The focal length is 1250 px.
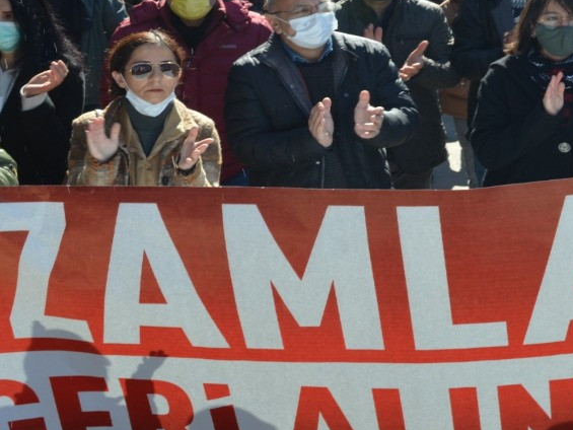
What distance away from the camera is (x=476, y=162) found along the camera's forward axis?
273 inches

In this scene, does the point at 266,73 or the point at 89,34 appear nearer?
the point at 266,73

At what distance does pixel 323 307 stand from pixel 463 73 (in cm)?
328

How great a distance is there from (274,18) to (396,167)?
1.91 m

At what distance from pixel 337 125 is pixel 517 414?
1.67m

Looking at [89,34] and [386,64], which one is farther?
[89,34]

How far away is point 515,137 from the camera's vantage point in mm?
4817

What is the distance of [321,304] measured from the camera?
355cm

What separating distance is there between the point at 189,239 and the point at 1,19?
2117 millimetres

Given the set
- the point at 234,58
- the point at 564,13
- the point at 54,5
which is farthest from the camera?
the point at 54,5

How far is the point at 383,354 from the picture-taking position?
3526mm

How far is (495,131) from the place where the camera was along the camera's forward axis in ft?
16.1

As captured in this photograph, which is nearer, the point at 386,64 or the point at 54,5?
the point at 386,64

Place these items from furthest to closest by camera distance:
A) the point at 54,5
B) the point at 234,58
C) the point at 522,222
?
the point at 54,5 → the point at 234,58 → the point at 522,222

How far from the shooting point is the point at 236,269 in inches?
141

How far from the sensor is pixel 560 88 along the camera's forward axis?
15.0 feet

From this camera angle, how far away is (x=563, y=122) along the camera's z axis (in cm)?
477

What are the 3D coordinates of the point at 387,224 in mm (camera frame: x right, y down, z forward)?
(284, 27, 3501)

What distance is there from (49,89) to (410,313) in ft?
7.51

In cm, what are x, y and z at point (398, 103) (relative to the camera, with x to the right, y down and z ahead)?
(44, -44, 488)

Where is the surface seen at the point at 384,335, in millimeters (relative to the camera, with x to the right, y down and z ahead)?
(277, 337, 3520)

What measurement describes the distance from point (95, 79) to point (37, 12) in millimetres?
1815

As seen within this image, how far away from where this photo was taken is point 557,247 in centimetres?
345
